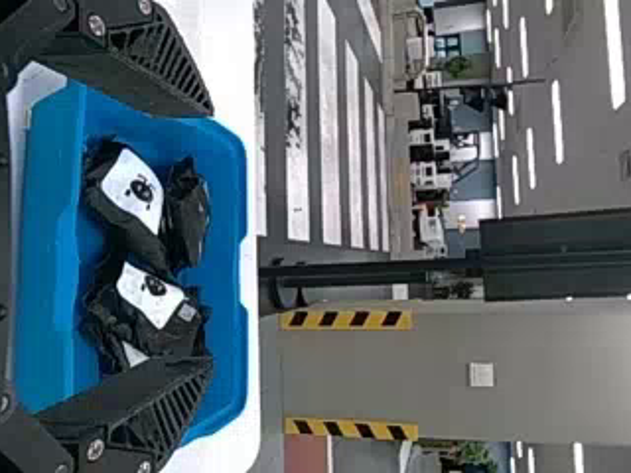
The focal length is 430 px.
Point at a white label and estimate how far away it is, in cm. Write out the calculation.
Position in the image: (131, 188)
Opposite edges: (112, 166), (161, 215)
Span in the image = sqrt((161 - 112)^2 + (215 - 166)^2) = 69 px
Actual span ≈ 6.0 cm
Distance = focal length * actual span / span in the image = 430 * 6.0 / 69 = 37.4 cm
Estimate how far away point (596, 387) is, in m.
2.218
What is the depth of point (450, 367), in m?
2.375
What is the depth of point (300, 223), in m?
3.006
